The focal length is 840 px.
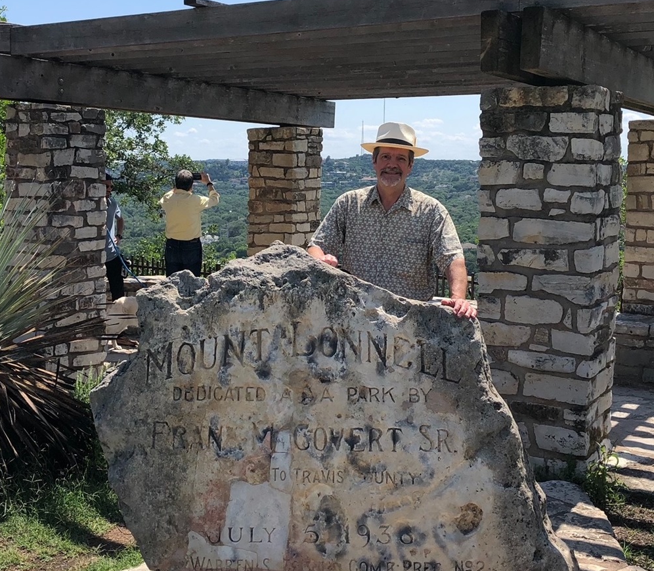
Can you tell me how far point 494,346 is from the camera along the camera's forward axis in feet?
18.8

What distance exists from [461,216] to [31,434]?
708 inches

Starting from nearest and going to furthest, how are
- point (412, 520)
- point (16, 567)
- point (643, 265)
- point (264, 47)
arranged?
1. point (412, 520)
2. point (16, 567)
3. point (264, 47)
4. point (643, 265)

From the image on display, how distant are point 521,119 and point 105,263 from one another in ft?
16.1

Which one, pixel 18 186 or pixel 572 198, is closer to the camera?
pixel 572 198

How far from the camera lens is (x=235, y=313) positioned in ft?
10.4

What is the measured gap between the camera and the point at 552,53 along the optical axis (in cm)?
506

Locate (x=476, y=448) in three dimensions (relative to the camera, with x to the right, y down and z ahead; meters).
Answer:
(0.54, 0.59, 3.06)

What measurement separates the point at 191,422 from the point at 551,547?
4.60ft

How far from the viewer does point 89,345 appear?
770 centimetres

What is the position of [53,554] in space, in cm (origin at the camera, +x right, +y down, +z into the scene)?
(-147, 145, 451)

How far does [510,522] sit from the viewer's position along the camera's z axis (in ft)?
9.96

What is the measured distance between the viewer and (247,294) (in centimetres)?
317

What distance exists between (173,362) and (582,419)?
10.6 feet

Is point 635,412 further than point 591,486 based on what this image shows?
Yes

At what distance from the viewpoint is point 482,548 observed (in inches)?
120

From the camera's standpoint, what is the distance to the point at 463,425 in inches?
121

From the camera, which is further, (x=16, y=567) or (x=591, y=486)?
(x=591, y=486)

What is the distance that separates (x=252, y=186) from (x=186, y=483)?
756 centimetres

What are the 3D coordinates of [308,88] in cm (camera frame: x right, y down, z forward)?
(-19, -210, 899)

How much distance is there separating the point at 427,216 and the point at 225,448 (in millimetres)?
1504

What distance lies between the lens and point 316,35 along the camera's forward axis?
19.2 ft

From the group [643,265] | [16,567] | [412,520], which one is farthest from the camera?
[643,265]
